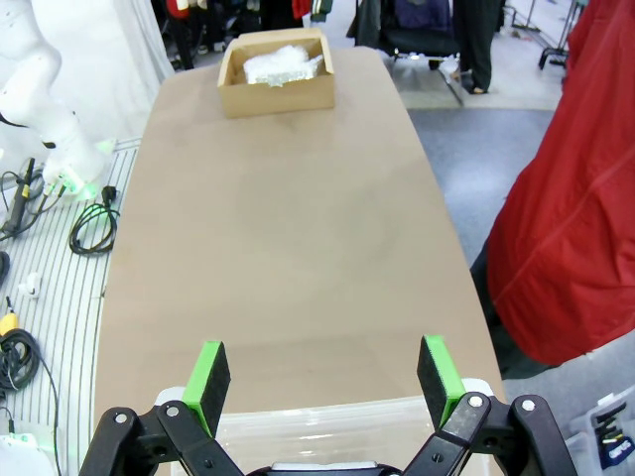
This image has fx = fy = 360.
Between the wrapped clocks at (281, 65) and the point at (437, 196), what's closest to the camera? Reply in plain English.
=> It looks like the point at (437, 196) is nearer.
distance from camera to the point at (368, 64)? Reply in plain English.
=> Maybe 85.0 centimeters.
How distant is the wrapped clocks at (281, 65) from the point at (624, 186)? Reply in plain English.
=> About 71.9 centimeters.
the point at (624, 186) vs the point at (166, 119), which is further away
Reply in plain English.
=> My answer is the point at (166, 119).
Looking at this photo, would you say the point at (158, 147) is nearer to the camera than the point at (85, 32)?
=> Yes.
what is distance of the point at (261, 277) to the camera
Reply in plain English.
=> It's about 54.2 centimeters away.
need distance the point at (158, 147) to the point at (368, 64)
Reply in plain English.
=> I'd say 55.8 centimeters.
